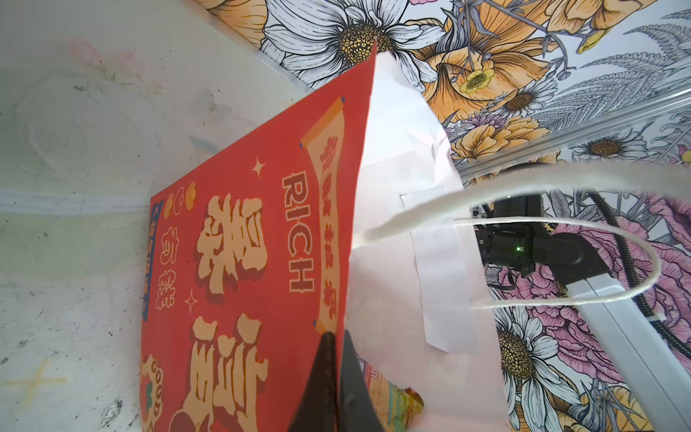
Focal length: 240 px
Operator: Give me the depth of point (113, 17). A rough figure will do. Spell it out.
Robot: twenty-eight centimetres
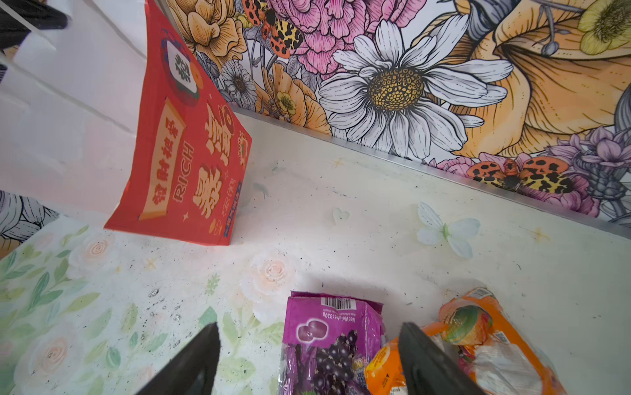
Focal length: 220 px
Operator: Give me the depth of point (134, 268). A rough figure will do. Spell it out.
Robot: forty-two centimetres
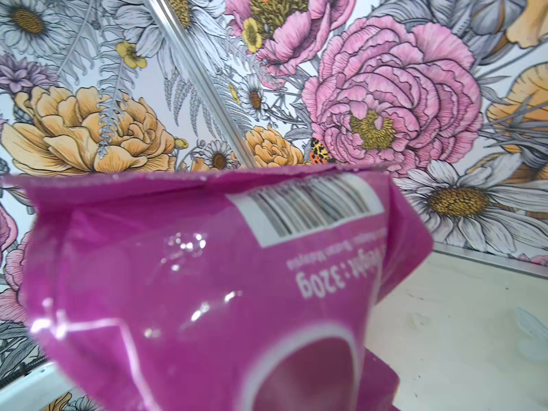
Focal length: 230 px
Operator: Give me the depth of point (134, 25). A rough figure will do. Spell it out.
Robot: sixty-one centimetres
